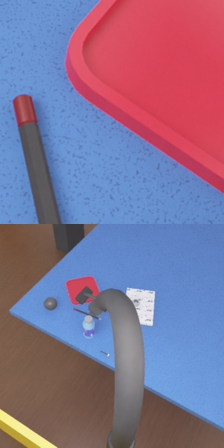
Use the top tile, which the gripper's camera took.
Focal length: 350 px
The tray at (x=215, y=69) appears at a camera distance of 19.7 cm.
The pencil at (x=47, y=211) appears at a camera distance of 13.3 cm.
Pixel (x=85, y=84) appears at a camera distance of 16.0 cm.
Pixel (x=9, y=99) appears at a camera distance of 15.6 cm.
